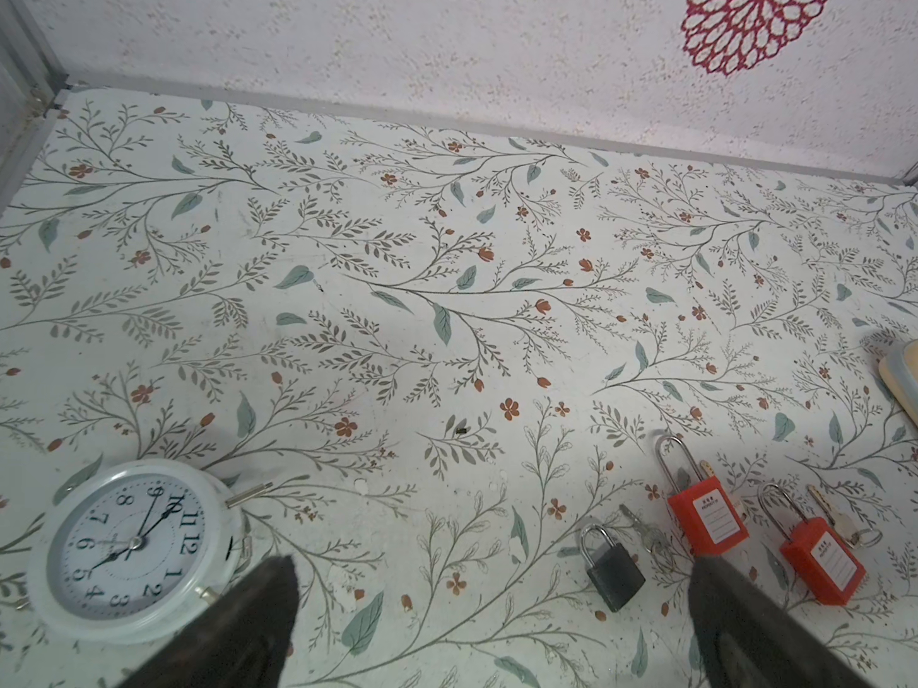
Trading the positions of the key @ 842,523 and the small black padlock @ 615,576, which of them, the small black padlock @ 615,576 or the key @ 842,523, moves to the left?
the key

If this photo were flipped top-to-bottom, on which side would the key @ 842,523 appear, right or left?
right

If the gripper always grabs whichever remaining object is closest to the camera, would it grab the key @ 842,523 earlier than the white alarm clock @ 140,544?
no

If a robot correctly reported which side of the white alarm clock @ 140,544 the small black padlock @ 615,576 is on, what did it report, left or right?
right

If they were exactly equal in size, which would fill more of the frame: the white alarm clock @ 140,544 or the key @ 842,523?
the white alarm clock

